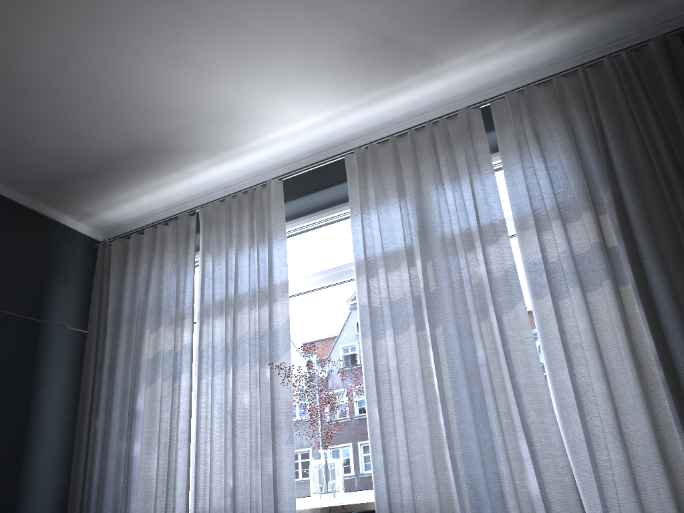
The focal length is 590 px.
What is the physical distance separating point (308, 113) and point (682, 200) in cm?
204

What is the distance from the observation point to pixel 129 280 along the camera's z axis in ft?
13.4

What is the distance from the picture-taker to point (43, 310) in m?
4.05

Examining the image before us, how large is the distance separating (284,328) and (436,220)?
1.04m

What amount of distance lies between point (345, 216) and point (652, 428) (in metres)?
2.20

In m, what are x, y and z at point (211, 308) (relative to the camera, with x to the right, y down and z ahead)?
(-0.81, 0.26, 3.66)

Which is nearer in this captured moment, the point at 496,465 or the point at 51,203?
the point at 496,465

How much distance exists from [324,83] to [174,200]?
1.59 m

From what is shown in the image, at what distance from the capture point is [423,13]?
2918 millimetres

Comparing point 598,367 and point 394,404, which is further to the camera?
point 394,404

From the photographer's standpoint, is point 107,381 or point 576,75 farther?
point 107,381

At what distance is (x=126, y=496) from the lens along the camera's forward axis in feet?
11.3

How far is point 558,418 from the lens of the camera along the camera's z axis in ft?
8.30

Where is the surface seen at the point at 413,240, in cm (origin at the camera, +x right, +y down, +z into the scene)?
(38, -14, 315)

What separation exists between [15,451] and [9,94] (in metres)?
2.11

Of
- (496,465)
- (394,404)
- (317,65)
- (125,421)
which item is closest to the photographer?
(496,465)

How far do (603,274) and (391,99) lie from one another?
5.18ft

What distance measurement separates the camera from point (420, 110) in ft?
11.8

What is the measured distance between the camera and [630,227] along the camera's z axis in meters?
2.62

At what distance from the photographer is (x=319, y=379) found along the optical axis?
3.58m

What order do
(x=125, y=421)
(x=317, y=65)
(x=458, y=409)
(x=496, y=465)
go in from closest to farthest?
(x=496, y=465) < (x=458, y=409) < (x=317, y=65) < (x=125, y=421)

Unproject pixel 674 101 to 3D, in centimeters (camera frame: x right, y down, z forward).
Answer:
(153, -76, 272)

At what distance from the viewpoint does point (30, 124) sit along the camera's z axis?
3446mm
